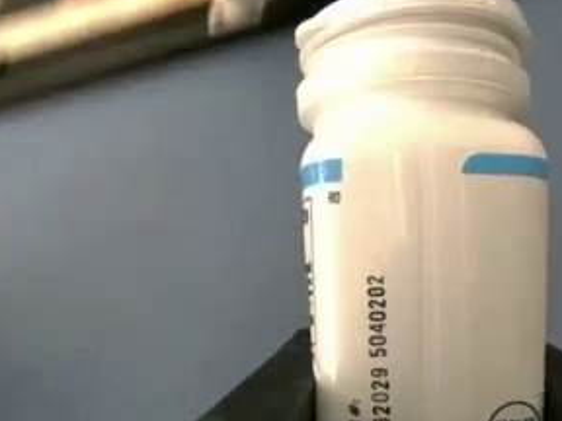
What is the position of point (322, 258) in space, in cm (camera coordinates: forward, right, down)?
(8.7, 0.6, 0.7)

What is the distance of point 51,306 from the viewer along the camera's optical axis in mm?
425

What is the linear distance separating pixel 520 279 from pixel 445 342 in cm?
1.3

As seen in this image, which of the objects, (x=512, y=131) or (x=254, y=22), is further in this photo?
(x=254, y=22)

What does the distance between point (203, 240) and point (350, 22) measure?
33.0 cm

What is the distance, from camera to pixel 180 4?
24.56 inches

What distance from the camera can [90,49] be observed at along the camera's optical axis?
63.4cm

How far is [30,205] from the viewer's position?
513mm

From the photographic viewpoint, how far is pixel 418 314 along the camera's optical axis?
7.9cm

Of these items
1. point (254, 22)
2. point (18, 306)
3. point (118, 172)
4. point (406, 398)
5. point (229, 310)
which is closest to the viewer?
point (406, 398)

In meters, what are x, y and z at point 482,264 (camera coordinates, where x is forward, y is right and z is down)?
(0.080, 0.026, 0.007)

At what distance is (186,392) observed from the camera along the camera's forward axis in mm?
337

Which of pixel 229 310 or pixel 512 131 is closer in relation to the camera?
pixel 512 131

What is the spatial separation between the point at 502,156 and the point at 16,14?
3385mm

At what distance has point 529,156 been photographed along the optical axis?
84 mm

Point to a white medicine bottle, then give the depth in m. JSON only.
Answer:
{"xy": [424, 264], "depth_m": 0.080}

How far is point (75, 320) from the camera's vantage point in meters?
0.408

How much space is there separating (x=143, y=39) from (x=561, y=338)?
0.471 metres
